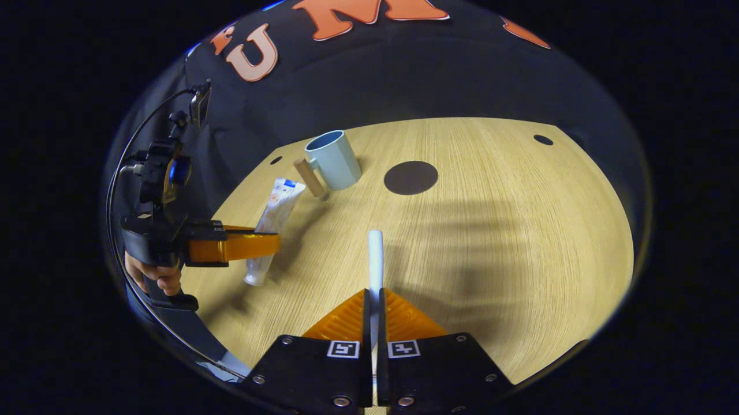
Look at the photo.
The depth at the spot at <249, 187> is 535 mm.
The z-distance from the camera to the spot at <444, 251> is 213 mm.
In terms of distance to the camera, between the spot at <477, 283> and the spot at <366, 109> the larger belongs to the spot at <366, 109>.
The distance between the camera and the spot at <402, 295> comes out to 193 mm.
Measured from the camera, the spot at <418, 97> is 389 mm away.
